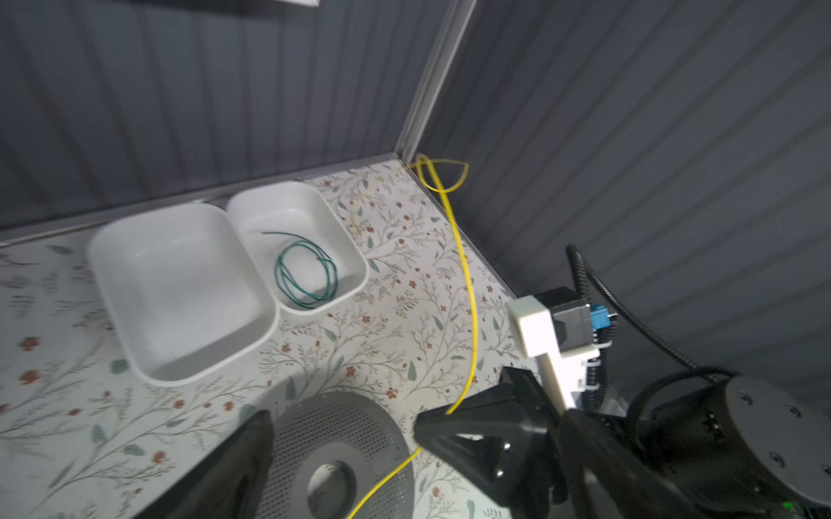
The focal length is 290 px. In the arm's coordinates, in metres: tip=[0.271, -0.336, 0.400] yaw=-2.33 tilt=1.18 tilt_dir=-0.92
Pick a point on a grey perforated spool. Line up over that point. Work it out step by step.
Grey perforated spool: at (336, 427)
Where the gripper would land: (311, 490)
Offset right in the image ≈ 0.018 m
Offset up in the image ≈ 0.058 m
Image right, in the arm's axes = (cos(yaw), sin(yaw)) = (cos(-2.33), sin(-2.33)) = (-0.688, -0.725)
Image up, in the arm's axes = (-sin(yaw), cos(yaw)) = (0.725, -0.688)
Move = offset right × image right + offset up × image up = 0.018 × (-0.688, -0.725) + 0.058 × (0.725, -0.688) = (0.030, -0.053) m
Target = tip + move = (0.271, -0.336) + (0.030, -0.053) = (0.301, -0.389) m
Length of the move = √(0.030² + (-0.053)²) = 0.061 m
Lined up before the move (within 0.02 m)? 0.061 ≥ 0.02, so no
